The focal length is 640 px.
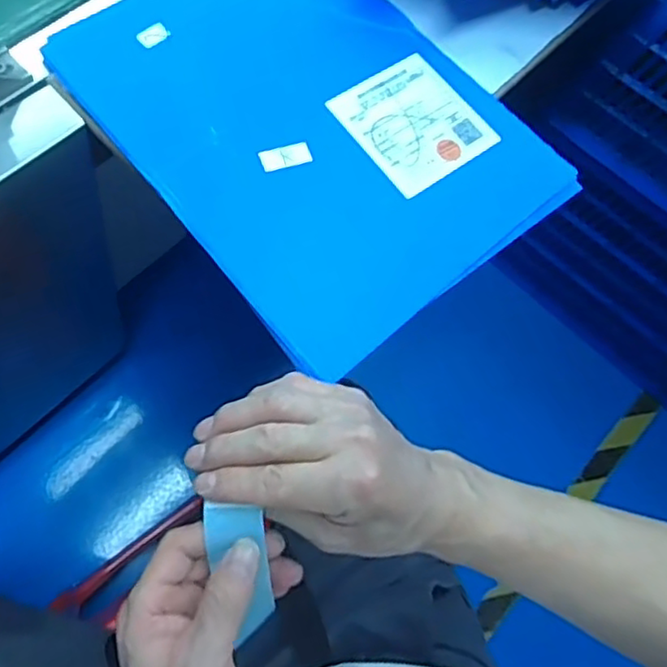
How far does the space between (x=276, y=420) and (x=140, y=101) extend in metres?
0.263

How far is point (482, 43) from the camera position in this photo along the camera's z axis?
0.564 metres

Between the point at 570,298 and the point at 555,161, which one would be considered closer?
the point at 555,161

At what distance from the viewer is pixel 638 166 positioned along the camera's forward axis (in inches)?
41.50

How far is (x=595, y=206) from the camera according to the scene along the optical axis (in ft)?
3.794

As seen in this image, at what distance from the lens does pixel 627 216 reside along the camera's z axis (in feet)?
3.726

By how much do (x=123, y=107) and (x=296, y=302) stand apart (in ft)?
0.650

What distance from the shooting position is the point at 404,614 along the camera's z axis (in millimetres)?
594

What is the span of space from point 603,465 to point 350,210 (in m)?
1.034

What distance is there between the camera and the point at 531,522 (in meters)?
0.412

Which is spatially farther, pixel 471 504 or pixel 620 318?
pixel 620 318

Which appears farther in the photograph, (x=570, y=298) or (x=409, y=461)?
(x=570, y=298)

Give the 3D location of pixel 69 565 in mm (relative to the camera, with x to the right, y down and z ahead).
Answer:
(-484, 415, 1163)

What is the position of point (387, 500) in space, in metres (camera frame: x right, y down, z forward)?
(0.023, 0.081, 0.352)

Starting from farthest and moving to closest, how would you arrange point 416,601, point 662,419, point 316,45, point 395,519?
point 662,419
point 416,601
point 316,45
point 395,519

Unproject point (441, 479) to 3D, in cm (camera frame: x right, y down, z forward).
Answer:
(5.7, 8.0, 40.2)

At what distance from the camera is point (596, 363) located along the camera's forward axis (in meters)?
1.465

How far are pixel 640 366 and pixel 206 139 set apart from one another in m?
1.183

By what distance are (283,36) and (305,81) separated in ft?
0.160

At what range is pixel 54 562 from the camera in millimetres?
1149

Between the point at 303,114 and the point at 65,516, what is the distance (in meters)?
0.981

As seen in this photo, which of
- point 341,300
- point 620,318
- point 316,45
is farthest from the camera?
point 620,318

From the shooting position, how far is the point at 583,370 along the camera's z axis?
4.928ft
